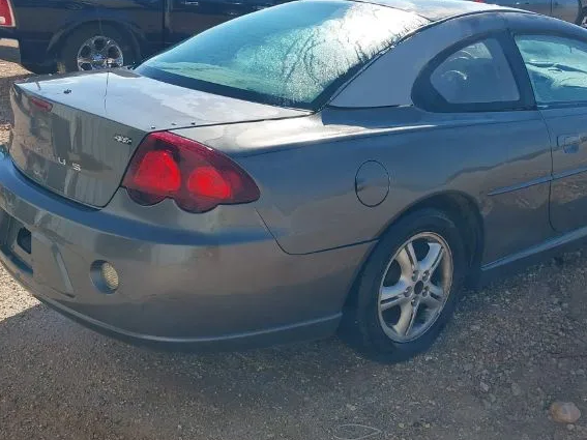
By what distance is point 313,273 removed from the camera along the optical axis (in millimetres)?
2848

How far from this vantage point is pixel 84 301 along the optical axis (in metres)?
2.84

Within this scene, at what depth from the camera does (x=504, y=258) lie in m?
3.70

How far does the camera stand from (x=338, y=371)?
3362 mm

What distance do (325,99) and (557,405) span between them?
163 centimetres

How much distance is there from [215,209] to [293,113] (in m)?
0.61

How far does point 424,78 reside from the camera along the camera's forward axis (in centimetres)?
330

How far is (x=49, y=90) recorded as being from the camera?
320 centimetres

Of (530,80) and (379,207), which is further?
(530,80)

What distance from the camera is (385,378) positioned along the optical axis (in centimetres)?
331

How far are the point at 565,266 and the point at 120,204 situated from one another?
9.39 feet

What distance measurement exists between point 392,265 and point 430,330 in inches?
17.5

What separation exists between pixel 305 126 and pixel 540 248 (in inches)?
66.3

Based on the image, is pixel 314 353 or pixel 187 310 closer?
pixel 187 310

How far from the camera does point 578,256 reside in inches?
180

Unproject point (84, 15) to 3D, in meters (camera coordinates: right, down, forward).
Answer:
(-2.25, -2.21, 8.11)

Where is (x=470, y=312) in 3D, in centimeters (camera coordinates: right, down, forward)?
(94, 49, 389)

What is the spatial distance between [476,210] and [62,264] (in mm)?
1829

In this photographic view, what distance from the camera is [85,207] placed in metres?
2.82

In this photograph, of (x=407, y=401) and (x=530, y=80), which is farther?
(x=530, y=80)

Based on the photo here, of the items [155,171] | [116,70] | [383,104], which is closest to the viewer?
[155,171]

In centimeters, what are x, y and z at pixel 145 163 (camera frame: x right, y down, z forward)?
(-52, -20, 267)

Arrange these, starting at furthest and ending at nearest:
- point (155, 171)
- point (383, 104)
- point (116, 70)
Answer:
1. point (116, 70)
2. point (383, 104)
3. point (155, 171)
